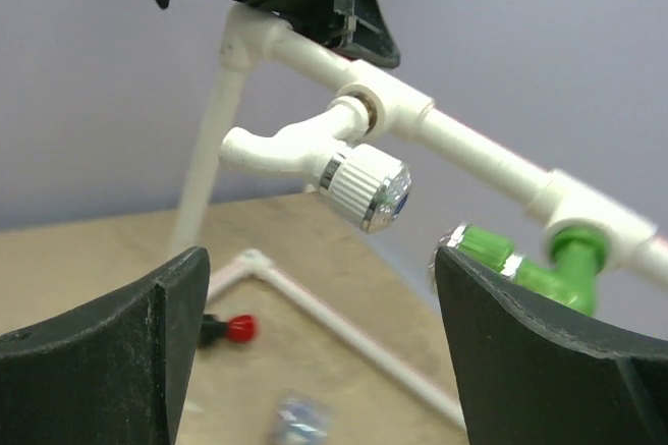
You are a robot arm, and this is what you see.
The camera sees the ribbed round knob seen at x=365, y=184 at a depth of 7.9 in.
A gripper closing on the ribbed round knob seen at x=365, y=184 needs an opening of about 1.6 in.
